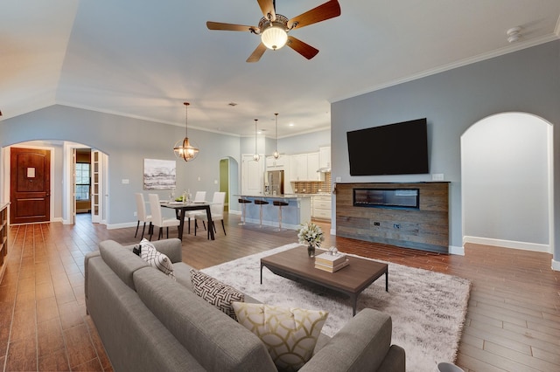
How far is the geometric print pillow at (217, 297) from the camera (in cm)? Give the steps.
Edges: (191, 269), (241, 302)
Real size ≈ 27.4 cm
Size in the image = √((241 − 191)² + (302 − 269)²) = 60 px
Focal length ≈ 250 px
Depth = focal length × real size ÷ size in the image = 250 × 27.4 ÷ 60 = 114.2 cm
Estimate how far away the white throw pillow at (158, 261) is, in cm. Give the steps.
Edges: (139, 244), (174, 273)
Real size ≈ 31.2 cm
Size in the image = √((174 − 139)² + (273 − 244)²) = 45 px
Depth = focal length × real size ÷ size in the image = 250 × 31.2 ÷ 45 = 173.3 cm
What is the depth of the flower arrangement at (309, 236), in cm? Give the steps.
Edges: (297, 234), (323, 234)
Real size ≈ 29.3 cm
Size in the image = 323 − 297 = 26 px
Depth = focal length × real size ÷ size in the image = 250 × 29.3 ÷ 26 = 281.7 cm
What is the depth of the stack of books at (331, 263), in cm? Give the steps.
Edges: (314, 261), (348, 263)
Real size ≈ 34.5 cm
Size in the image = √((348 − 314)² + (263 − 261)²) = 34 px
Depth = focal length × real size ÷ size in the image = 250 × 34.5 ÷ 34 = 253.7 cm
